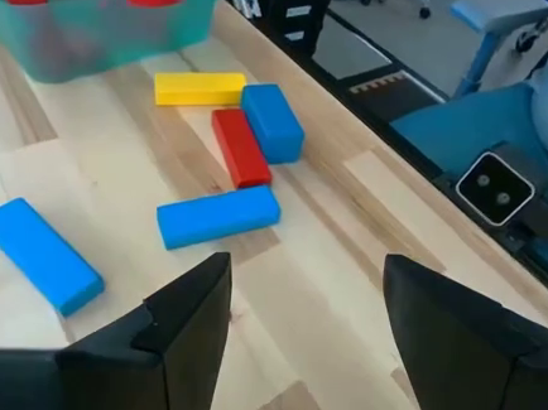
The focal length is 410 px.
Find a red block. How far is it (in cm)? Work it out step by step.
Pixel: (246, 164)
Edges: (223, 154), (256, 141)
Apparent span = √((256 − 223)² + (154 − 141)²) = 35 px
Physical span ≈ 2.6 cm
Depth = focal length × physical span ÷ apparent span = 410 × 2.6 ÷ 35 = 30.5 cm
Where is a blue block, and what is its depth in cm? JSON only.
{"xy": [63, 278], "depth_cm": 20.9}
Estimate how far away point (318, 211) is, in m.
0.288
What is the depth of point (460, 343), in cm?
7.0
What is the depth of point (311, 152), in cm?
32.7
